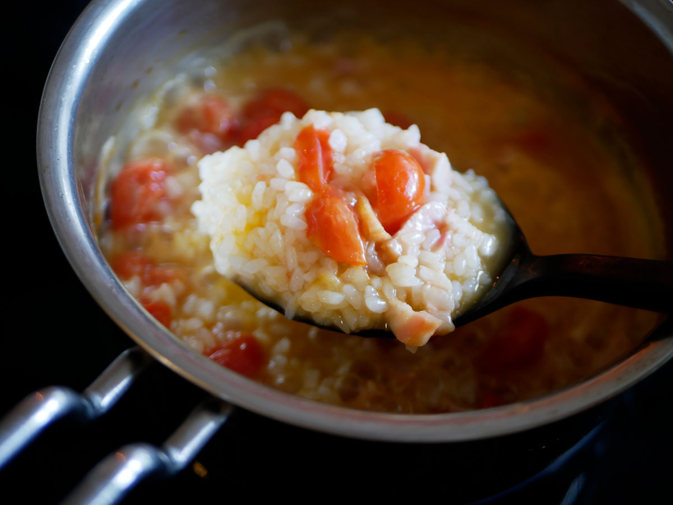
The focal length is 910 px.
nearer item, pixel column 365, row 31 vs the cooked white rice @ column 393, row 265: cooked white rice @ column 393, row 265
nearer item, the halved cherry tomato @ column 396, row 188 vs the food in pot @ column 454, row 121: halved cherry tomato
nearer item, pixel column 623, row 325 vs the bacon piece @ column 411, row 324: bacon piece @ column 411, row 324
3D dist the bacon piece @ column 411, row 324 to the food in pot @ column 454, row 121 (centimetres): 10.3
